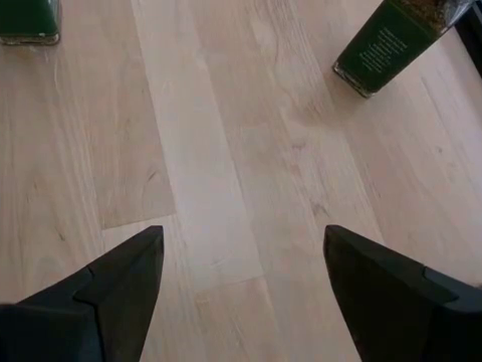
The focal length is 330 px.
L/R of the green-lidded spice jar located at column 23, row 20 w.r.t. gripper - Left.
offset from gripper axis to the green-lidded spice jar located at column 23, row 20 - Left by 0.13 meters, then up by 0.08 meters.
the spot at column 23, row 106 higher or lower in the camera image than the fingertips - Higher.
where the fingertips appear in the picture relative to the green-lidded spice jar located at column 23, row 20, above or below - Below.
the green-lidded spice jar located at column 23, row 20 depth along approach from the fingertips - 0.14 meters.
